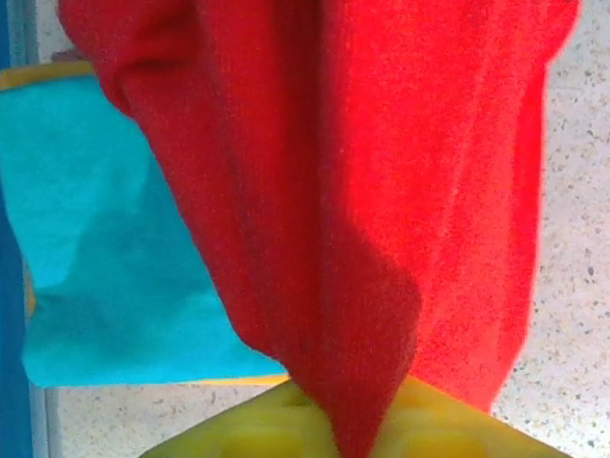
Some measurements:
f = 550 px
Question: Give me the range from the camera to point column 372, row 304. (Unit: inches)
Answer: 2.9 inches.

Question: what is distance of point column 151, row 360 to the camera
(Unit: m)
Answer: 0.315 metres.

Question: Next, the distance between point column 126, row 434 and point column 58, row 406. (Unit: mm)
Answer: 63 millimetres.

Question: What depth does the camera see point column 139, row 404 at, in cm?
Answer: 41.6 centimetres.

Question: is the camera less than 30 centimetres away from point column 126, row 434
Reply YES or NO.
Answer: NO.

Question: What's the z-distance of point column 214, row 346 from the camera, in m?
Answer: 0.309 metres.

